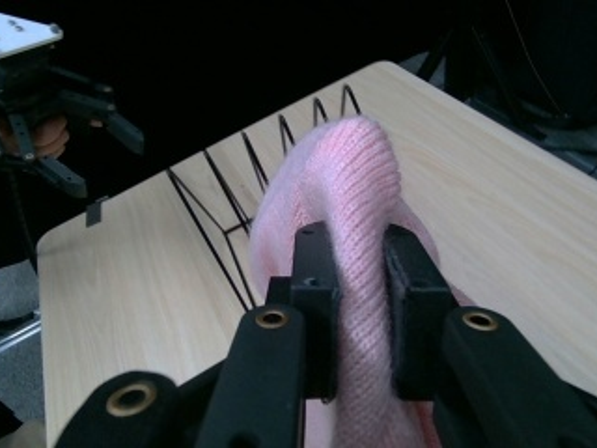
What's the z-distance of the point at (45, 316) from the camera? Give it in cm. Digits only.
48.2
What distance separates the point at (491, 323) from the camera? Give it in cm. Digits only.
6.8
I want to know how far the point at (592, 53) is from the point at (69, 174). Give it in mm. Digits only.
1391
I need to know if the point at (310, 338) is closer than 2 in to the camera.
No
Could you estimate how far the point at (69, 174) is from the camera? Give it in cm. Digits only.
33.9
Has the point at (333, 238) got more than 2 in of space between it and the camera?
Yes
